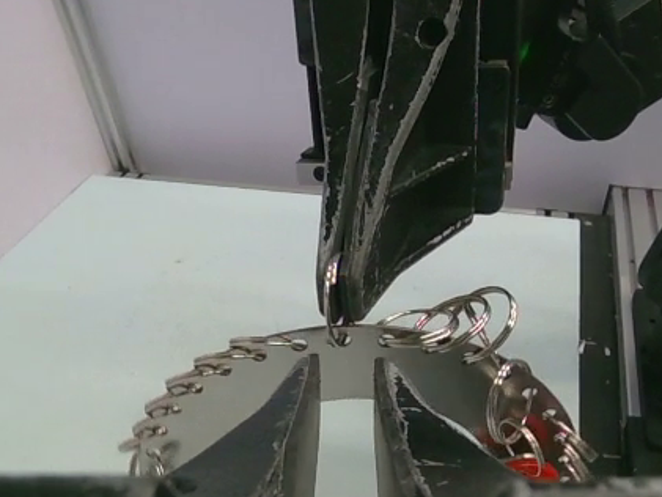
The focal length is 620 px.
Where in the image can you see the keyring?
(260, 345)

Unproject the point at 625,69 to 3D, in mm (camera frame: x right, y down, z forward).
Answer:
(135, -82, 283)

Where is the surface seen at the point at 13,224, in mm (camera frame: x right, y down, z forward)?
(-420, -31, 827)

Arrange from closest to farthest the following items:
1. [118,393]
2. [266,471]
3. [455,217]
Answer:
[266,471] < [455,217] < [118,393]

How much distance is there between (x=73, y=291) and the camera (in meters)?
0.738

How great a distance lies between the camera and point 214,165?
99.1 centimetres

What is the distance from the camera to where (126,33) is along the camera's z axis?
89.7 cm

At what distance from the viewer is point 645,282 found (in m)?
0.507

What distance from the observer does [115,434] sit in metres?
0.558

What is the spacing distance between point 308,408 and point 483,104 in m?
0.132

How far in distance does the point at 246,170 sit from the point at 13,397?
0.493 meters

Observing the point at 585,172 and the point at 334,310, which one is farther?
the point at 585,172

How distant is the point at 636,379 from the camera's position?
548 millimetres

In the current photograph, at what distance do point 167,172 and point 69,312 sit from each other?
376 millimetres

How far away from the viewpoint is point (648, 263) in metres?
0.502

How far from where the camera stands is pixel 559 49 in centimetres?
27.9

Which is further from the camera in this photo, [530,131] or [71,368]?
[530,131]

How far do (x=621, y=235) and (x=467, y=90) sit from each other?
24.20 inches
